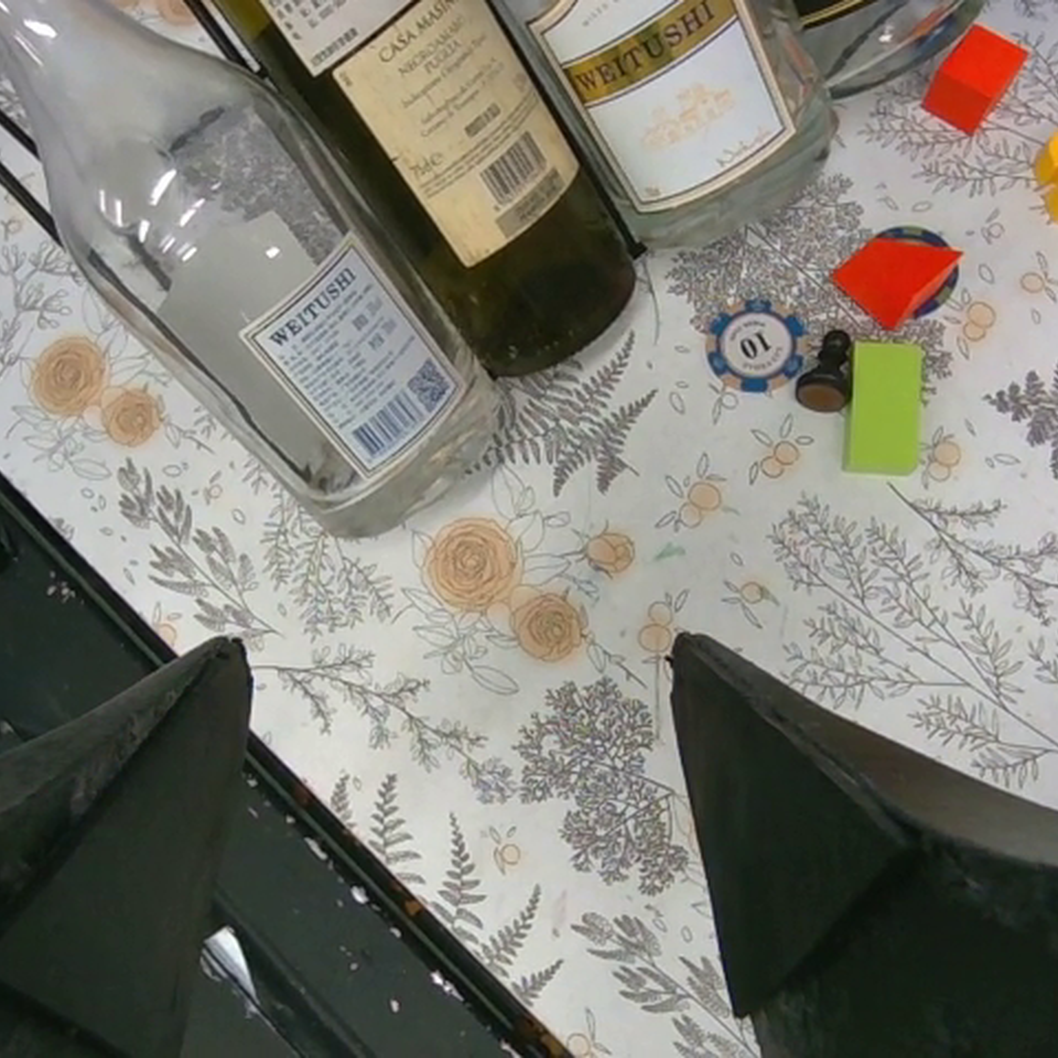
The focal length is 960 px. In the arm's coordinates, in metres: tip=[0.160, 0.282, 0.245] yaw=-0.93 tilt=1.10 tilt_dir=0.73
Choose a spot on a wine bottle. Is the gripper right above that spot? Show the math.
Wine bottle: at (404, 76)
Where the gripper would land: (577, 714)
Offset right in the image ~ -0.039 m
Offset up in the image ~ 0.197 m
Image right, in the arm's axes = (cos(yaw), sin(yaw)) = (cos(-0.93), sin(-0.93)) = (0.598, -0.802)
Image up, in the arm's axes = (-sin(yaw), cos(yaw)) = (0.802, 0.598)
Move = offset right * image right + offset up * image up = -0.039 * (0.598, -0.802) + 0.197 * (0.802, 0.598) = (0.135, 0.149) m
Goal = tip + move = (0.160, 0.282) + (0.135, 0.149) = (0.295, 0.431) m
Distance to move = sqrt(0.135**2 + 0.149**2) = 0.201 m
Lined up (within 0.02 m)? 0.201 >= 0.02, so no
